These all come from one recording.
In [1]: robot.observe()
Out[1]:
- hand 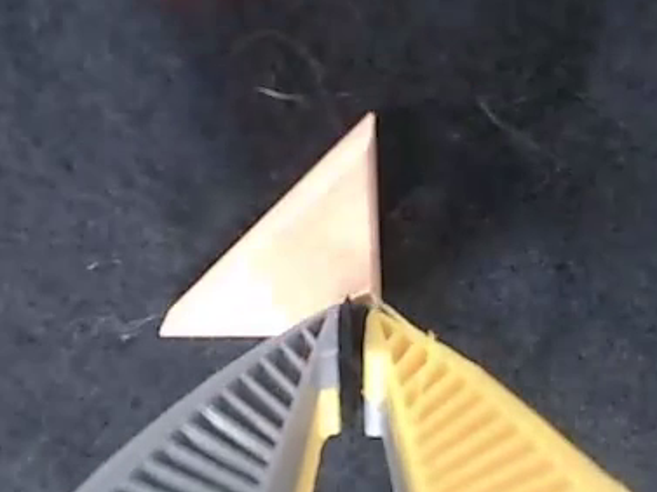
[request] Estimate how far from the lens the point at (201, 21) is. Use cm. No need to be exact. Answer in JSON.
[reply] {"value_cm": 11}
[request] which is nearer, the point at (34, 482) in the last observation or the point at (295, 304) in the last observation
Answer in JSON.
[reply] {"value": "point at (295, 304) in the last observation"}
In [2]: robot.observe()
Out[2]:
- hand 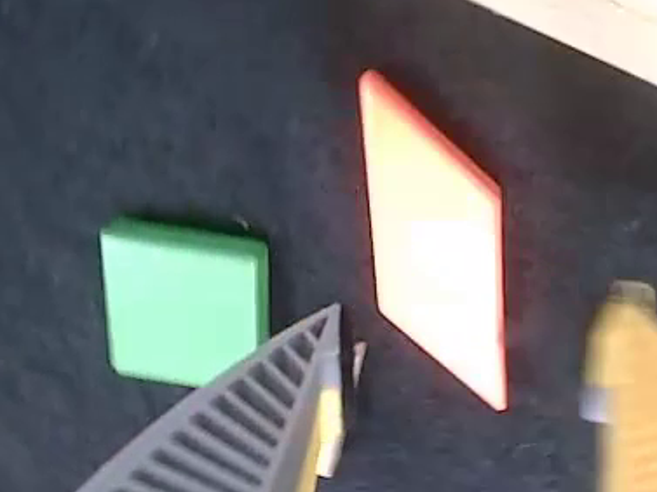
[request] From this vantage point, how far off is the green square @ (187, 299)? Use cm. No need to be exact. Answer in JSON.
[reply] {"value_cm": 17}
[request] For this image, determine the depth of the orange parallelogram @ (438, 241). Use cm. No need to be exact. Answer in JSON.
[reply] {"value_cm": 15}
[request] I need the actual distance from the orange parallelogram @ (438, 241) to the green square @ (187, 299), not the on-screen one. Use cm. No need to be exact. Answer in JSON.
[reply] {"value_cm": 6}
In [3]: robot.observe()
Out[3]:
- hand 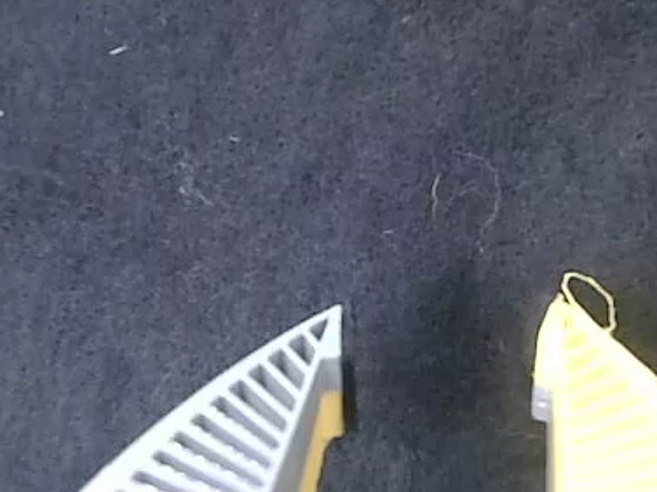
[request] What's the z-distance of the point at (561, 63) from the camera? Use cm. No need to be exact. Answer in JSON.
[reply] {"value_cm": 14}
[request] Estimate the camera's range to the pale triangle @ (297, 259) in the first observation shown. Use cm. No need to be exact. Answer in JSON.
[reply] {"value_cm": 12}
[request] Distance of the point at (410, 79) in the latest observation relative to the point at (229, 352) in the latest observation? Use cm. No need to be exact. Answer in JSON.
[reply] {"value_cm": 6}
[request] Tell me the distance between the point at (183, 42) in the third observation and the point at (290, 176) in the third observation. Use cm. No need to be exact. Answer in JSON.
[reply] {"value_cm": 4}
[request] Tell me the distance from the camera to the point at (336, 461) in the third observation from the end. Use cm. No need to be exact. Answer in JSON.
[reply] {"value_cm": 14}
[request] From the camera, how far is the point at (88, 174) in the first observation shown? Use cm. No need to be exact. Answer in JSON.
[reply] {"value_cm": 12}
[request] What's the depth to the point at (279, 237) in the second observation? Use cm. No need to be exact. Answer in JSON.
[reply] {"value_cm": 17}
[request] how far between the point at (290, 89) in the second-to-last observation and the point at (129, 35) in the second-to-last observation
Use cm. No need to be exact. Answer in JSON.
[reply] {"value_cm": 3}
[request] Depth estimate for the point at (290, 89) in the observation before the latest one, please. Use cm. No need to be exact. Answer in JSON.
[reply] {"value_cm": 15}
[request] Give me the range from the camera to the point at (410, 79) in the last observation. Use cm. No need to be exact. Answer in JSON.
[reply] {"value_cm": 15}
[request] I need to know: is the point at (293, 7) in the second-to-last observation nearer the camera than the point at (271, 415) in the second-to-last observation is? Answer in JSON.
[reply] {"value": false}
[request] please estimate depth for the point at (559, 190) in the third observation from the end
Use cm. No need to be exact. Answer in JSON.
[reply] {"value_cm": 11}
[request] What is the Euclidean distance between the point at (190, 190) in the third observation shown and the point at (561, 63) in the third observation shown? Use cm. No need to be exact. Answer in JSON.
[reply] {"value_cm": 8}
